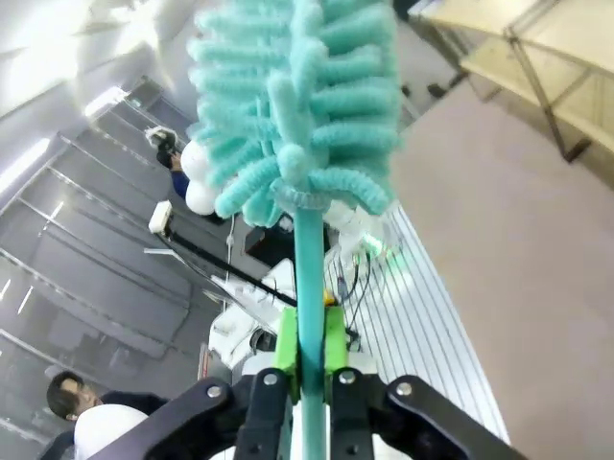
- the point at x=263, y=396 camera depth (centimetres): 9.2
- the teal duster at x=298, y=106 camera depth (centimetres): 9.5
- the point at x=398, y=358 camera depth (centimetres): 88.5
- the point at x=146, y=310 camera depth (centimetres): 347.1
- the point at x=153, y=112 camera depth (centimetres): 530.6
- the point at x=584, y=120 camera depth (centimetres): 46.0
